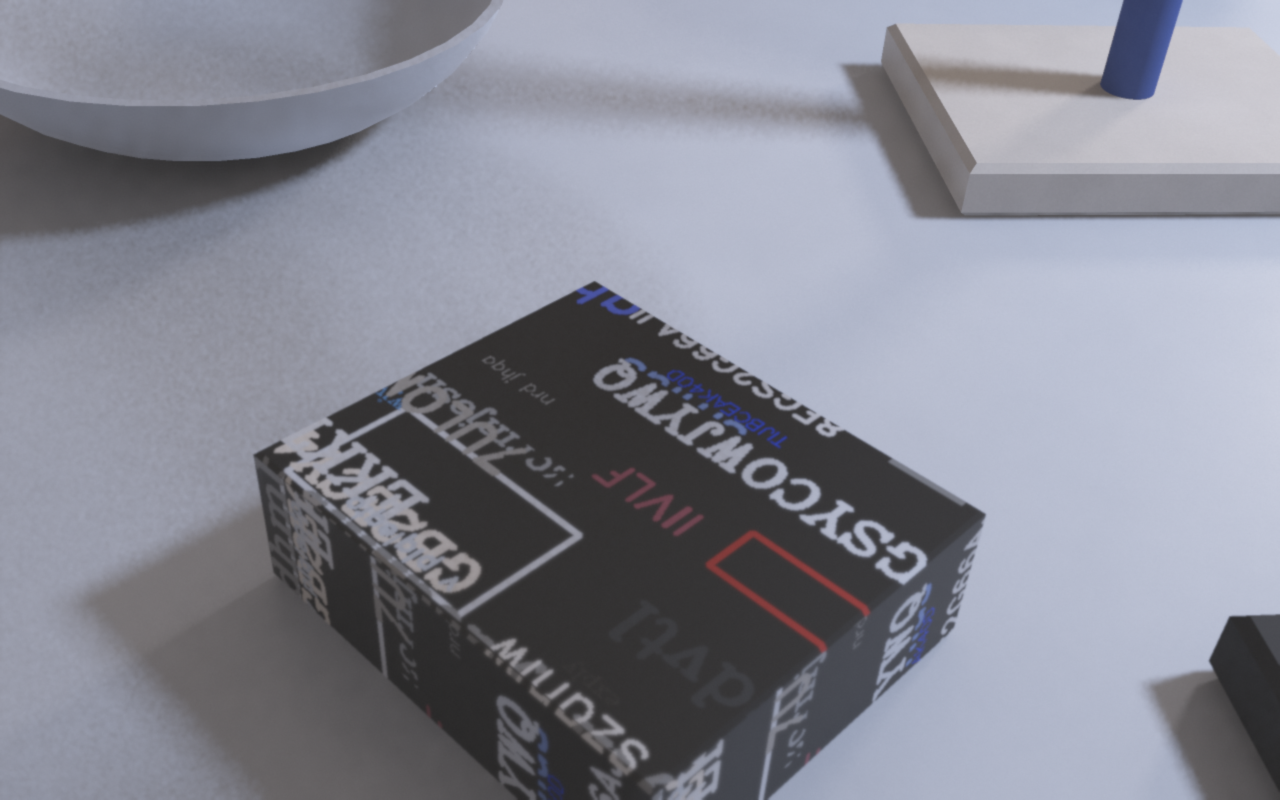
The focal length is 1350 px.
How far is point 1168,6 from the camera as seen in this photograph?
1.148 ft

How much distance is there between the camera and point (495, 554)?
0.200m

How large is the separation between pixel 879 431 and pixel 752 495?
2.66 inches

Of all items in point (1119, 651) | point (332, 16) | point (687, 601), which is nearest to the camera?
point (687, 601)

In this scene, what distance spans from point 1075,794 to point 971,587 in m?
0.044

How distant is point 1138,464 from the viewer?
26.8cm

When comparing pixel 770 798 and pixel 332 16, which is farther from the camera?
pixel 332 16

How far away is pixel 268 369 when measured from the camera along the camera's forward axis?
0.914ft

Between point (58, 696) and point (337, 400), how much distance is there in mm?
82

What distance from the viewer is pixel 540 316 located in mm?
248

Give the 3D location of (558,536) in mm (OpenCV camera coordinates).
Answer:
(-12, 21, 203)

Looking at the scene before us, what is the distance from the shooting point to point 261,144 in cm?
31.6

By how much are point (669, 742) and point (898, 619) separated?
4.9 centimetres

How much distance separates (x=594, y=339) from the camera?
0.244 meters

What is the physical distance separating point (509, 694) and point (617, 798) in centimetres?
2.1

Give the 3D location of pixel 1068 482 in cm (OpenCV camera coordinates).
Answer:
(8.4, 1.6, 26.3)

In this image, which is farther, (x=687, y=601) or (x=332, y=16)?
(x=332, y=16)

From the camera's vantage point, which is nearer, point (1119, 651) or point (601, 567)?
point (601, 567)

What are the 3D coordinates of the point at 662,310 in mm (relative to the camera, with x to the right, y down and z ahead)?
(5, -20, 302)

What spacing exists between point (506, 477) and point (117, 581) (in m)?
0.073

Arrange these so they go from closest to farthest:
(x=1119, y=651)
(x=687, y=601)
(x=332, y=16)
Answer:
1. (x=687, y=601)
2. (x=1119, y=651)
3. (x=332, y=16)

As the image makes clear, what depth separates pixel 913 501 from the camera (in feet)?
0.700

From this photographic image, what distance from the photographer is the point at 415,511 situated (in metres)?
0.206
